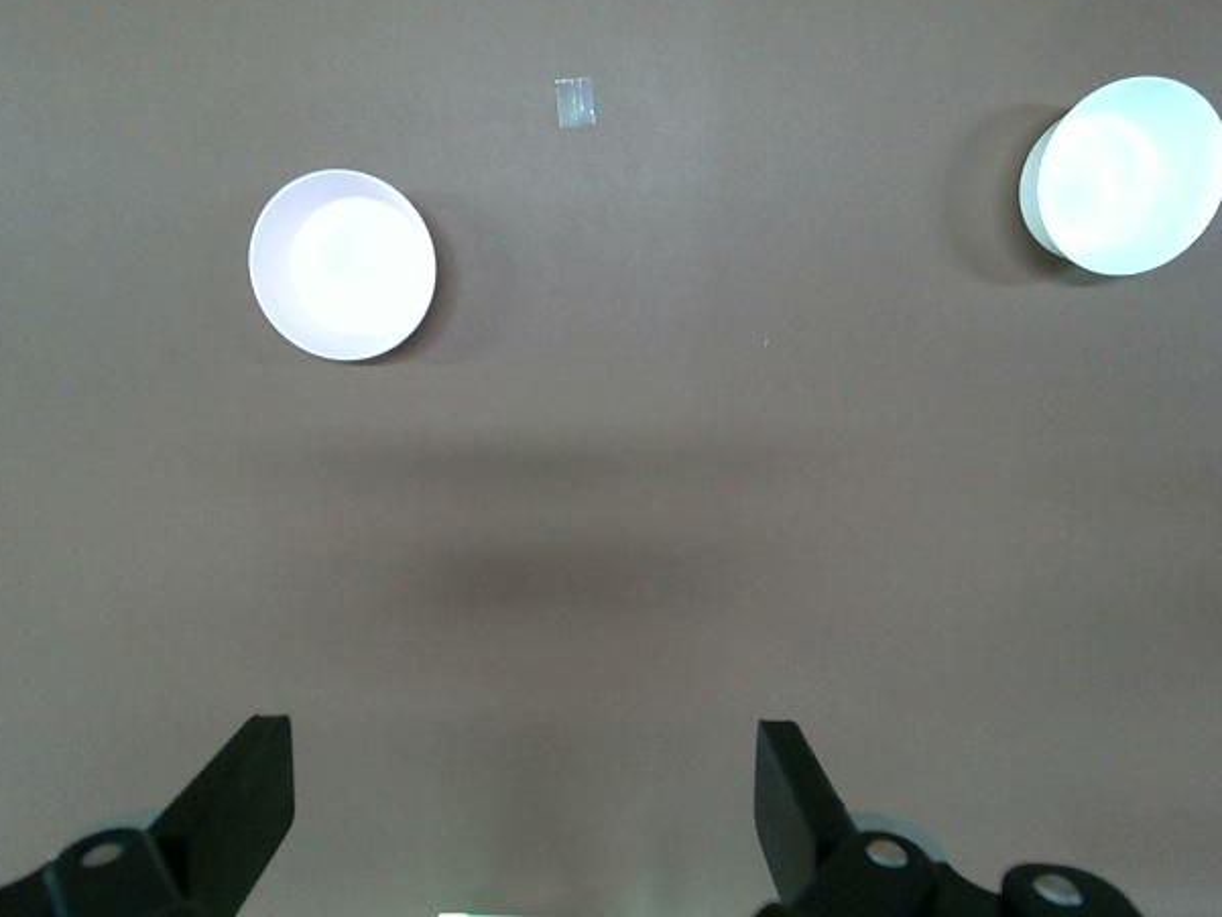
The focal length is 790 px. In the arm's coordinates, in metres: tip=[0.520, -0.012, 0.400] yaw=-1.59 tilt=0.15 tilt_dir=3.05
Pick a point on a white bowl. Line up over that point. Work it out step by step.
White bowl: at (342, 255)
Where the gripper would land: (569, 389)
Error right in the picture ≈ -0.154 m
Error up in the picture ≈ 0.097 m
Picture right, in the arm's axes = (cos(yaw), sin(yaw)) = (cos(-1.59), sin(-1.59)) = (-0.019, -1.000)
Picture up, in the arm's axes = (-sin(yaw), cos(yaw)) = (1.000, -0.019)
Move = error right × picture right + error up × picture up = -0.154 × (-0.019, -1.000) + 0.097 × (1.000, -0.019) = (0.100, 0.152) m
Target = tip + move = (0.520, -0.012) + (0.100, 0.152) = (0.620, 0.140) m
Length of the move = √(0.100² + 0.152²) = 0.182 m
Lined up to begin with (within 0.02 m)? 0.182 ≥ 0.02, so no
